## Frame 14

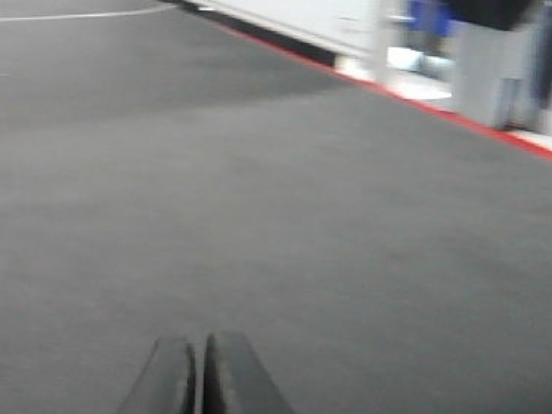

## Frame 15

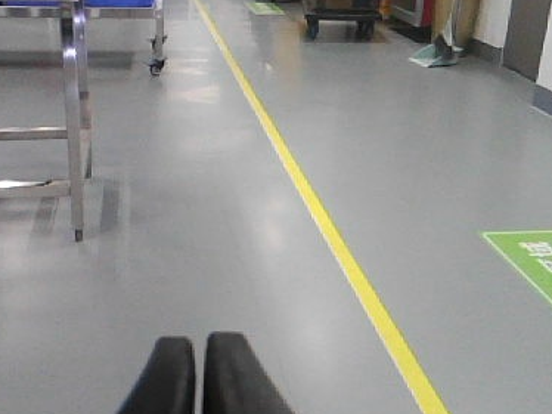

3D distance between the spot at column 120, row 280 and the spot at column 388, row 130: 1.86 m.
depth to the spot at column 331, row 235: 2.40 m.
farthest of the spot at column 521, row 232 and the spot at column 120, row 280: The spot at column 521, row 232.
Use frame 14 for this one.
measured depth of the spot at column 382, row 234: 0.58 m.
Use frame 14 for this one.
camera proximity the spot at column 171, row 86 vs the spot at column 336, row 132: The spot at column 336, row 132.
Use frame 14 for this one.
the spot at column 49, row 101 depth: 0.90 m.
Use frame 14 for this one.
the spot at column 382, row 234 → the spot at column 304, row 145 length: 0.22 m.
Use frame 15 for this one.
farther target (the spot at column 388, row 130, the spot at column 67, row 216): The spot at column 388, row 130.
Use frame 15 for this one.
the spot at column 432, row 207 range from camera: 2.67 m.
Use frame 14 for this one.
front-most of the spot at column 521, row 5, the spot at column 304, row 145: The spot at column 304, row 145.
